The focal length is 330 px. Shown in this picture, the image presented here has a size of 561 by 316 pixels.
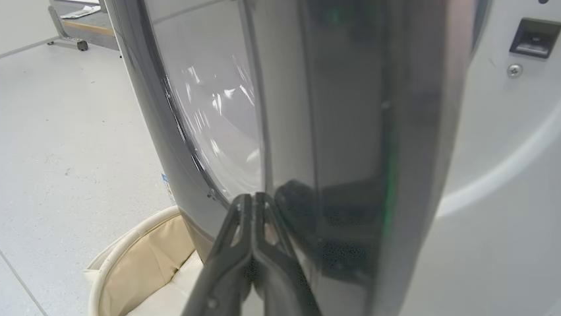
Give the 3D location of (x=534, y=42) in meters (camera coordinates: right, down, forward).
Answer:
(0.153, -0.070, 0.204)

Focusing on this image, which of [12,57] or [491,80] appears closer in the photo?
[491,80]

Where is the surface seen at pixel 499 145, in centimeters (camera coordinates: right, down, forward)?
(15.4, -0.9, 24.1)

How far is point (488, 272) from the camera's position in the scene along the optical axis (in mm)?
295

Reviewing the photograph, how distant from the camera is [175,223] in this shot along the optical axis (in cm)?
50.4

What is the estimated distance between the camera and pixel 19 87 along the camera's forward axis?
4.768ft

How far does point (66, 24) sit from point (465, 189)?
2511mm

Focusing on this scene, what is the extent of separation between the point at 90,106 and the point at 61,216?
637mm

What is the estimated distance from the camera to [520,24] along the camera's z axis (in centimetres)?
20.6

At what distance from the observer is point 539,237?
252 mm

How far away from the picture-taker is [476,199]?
0.267 m

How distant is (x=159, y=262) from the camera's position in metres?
0.506

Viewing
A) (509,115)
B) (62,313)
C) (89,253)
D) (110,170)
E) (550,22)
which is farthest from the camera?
(110,170)

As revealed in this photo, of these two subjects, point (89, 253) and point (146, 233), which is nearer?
point (146, 233)

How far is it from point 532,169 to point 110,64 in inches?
72.71

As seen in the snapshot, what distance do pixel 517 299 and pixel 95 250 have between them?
0.732m

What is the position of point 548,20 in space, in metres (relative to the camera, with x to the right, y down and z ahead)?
(0.155, -0.080, 0.195)

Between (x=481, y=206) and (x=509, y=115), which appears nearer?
(x=509, y=115)

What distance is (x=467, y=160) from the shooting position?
0.263 m

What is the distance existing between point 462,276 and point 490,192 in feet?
0.335

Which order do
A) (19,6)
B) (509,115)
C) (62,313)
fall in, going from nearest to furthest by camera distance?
(509,115) → (62,313) → (19,6)

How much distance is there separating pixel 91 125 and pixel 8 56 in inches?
46.59

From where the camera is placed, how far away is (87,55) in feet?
5.890
